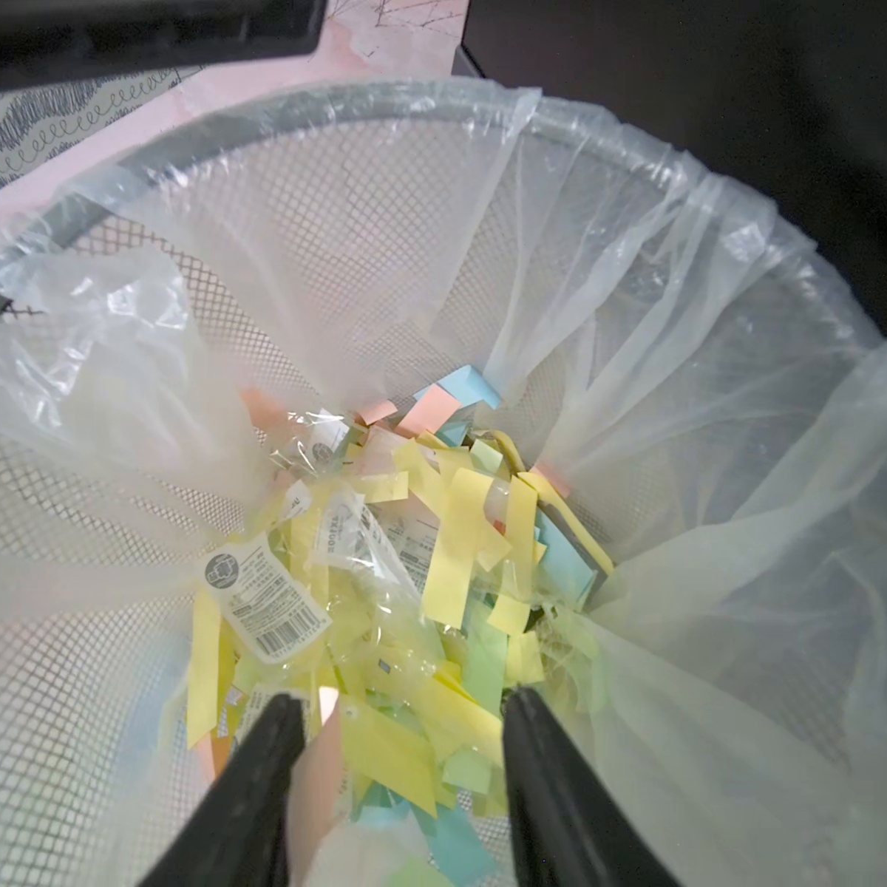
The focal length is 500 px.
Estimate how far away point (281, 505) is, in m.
0.235
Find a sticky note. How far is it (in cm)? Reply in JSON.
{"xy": [386, 752], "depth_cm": 19.5}
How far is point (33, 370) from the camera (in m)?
0.119
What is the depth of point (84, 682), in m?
0.152
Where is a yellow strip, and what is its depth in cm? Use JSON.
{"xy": [456, 546], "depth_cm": 23.6}
